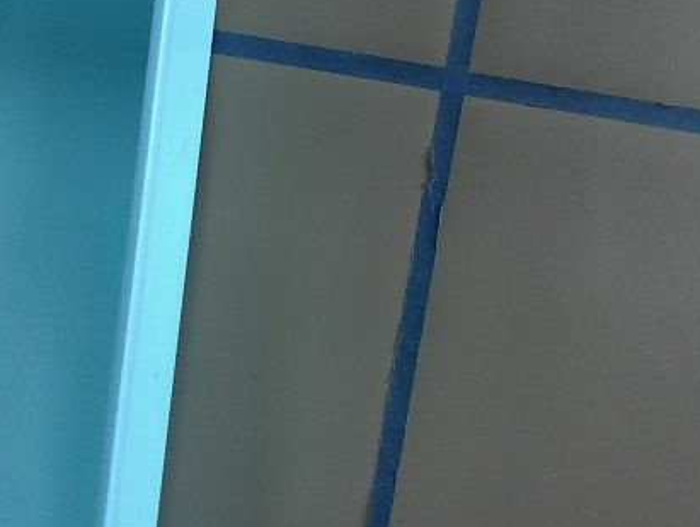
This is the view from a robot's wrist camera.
### Checking: how far is the point at (539, 311) from my camera right now? Tell me briefly.
Estimated at 13.4 inches.

### How far off is the point at (549, 63) from whoever took this picture? Tell me briefly.
Around 12.9 inches.

### How far are the point at (539, 311) and the point at (549, 63) from each other? Tell me briefly.
Looks like 4.2 inches.

### Distance of the point at (159, 463) from the lens? Answer in a sentence.
The camera is 13.1 inches from the point at (159, 463).

### Camera-to-point at (326, 84) range? Tell me briefly.
Around 13.1 inches.

### Tell me how far it is between the point at (326, 84) and the point at (629, 176). Answer in a sentence.
My estimate is 5.3 inches.

### How far does the camera sit from the point at (629, 176)? Tell me briefly.
Roughly 13.1 inches.

### What is the depth value of the point at (682, 127)? Answer in a sentence.
The camera is 13.0 inches from the point at (682, 127).

